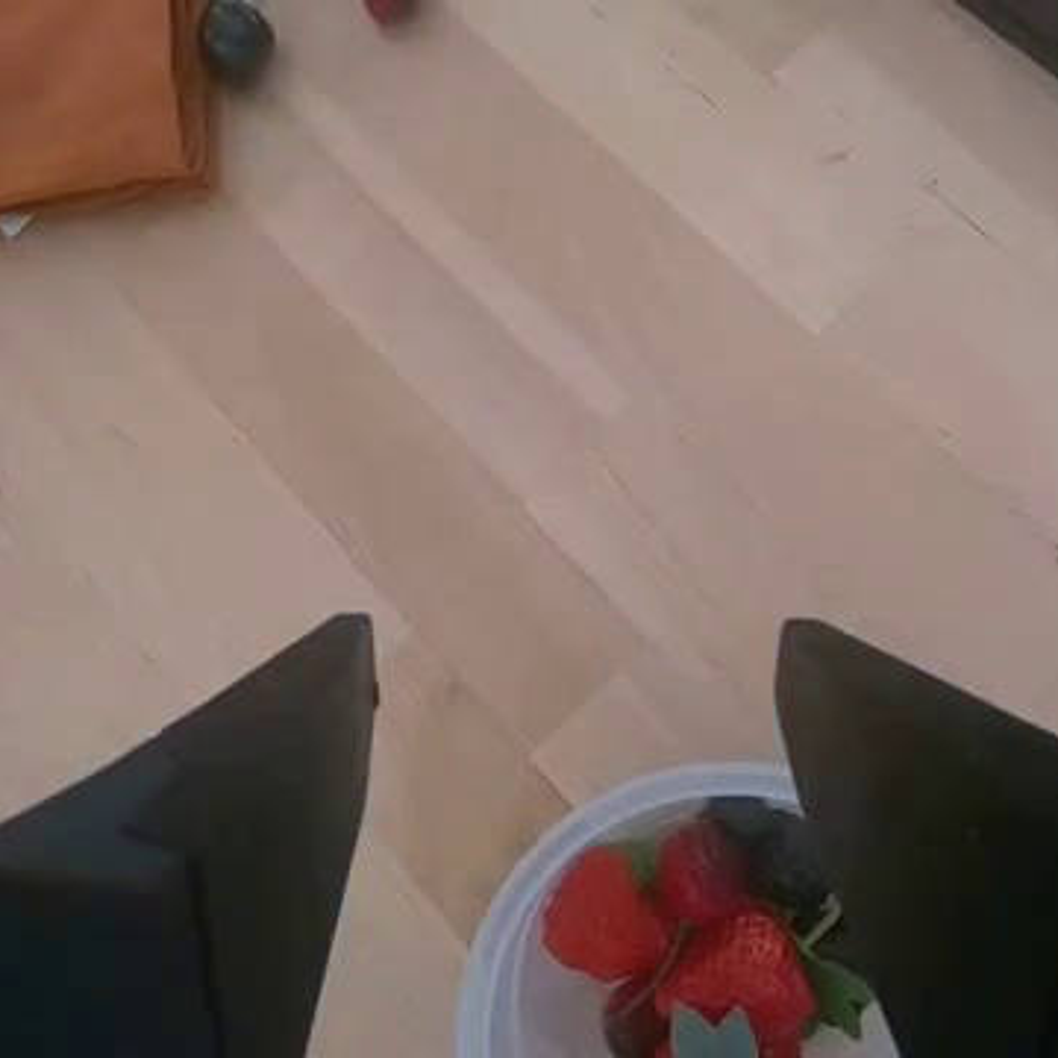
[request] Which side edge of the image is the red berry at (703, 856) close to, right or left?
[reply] right
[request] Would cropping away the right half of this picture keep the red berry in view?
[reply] no
